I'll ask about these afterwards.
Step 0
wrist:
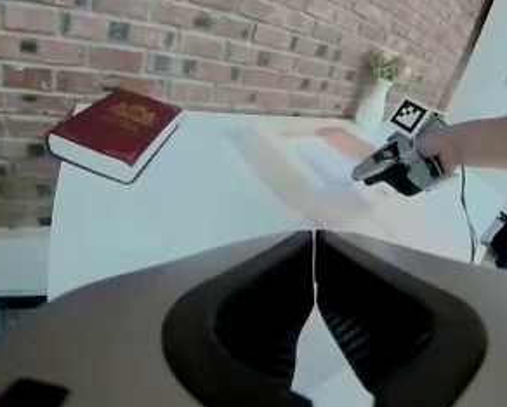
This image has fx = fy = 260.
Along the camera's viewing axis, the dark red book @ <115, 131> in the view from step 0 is 17.8 inches out.
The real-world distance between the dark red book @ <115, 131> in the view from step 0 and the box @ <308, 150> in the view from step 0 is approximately 17.8 inches.
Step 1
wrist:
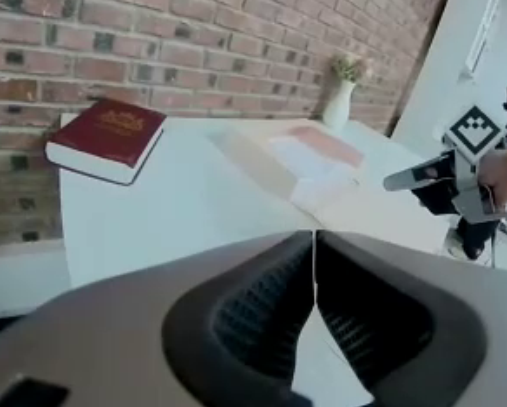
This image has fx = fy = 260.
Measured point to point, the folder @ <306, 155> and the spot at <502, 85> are 112.4 inches apart.
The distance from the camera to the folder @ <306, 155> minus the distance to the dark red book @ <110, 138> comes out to 11.0 inches.
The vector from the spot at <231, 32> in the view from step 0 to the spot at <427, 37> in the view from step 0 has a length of 39.9 inches.
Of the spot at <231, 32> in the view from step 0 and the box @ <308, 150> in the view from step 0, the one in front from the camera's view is the spot at <231, 32> in the view from step 0.
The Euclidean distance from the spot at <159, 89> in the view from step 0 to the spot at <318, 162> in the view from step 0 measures 17.2 inches.
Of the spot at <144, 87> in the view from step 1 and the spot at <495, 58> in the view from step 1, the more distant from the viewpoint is the spot at <495, 58> in the view from step 1.
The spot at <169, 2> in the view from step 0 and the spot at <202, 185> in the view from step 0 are 15.7 inches apart.
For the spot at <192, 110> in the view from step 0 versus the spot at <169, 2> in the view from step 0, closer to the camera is the spot at <169, 2> in the view from step 0.
